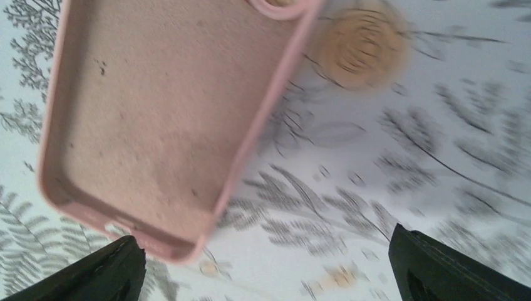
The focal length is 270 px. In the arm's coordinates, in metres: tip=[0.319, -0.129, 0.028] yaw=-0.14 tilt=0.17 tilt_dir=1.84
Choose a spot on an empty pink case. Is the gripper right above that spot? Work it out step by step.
Empty pink case: pixel (156, 120)
Spot straight below the gripper: (276, 212)
Error right in the image: about -0.049 m
Error up in the image: about 0.043 m
Image right, in the arm's axes = (cos(yaw), sin(yaw)) = (cos(-0.14), sin(-0.14)) = (0.990, -0.140)
Image up, in the arm's axes = (-sin(yaw), cos(yaw)) = (0.140, 0.990)
Move = error right * image right + error up * image up = -0.049 * (0.990, -0.140) + 0.043 * (0.140, 0.990) = (-0.042, 0.049) m
Target = tip + move = (0.319, -0.129) + (-0.042, 0.049) = (0.277, -0.080) m
Distance to move = sqrt((-0.042)^2 + 0.049^2) = 0.065 m
Lined up (within 0.02 m)? 0.065 >= 0.02, so no
